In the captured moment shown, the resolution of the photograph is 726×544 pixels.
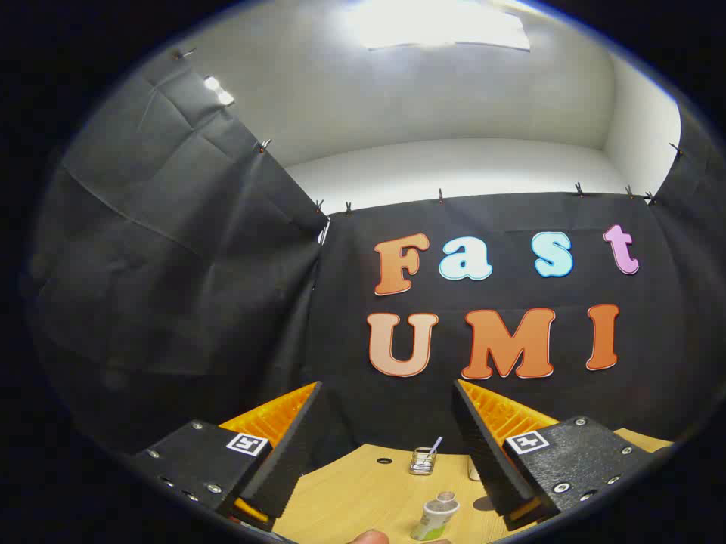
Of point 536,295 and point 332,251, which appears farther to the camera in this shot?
point 332,251

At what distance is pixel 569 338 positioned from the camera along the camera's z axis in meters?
0.627

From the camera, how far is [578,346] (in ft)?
1.949

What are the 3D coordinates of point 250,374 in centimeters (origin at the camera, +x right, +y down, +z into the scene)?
(-42.5, 42.1, 77.3)

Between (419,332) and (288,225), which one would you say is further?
(288,225)

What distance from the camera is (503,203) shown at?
1034 millimetres

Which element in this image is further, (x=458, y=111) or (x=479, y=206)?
(x=458, y=111)

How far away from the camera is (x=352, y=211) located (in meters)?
1.397

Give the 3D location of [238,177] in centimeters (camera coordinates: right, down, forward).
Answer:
(-49.6, -42.2, 82.0)

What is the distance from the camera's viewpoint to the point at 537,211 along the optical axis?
933 mm

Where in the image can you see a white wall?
[452,167]

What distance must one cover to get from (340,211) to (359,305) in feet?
2.471

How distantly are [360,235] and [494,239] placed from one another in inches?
26.00

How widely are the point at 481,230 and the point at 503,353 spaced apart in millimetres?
613

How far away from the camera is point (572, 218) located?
0.835 metres

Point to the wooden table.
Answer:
[361,491]

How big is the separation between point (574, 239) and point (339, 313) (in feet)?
3.695

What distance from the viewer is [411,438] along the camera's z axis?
698 millimetres

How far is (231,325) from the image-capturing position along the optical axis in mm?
744

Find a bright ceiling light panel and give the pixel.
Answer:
[441,25]
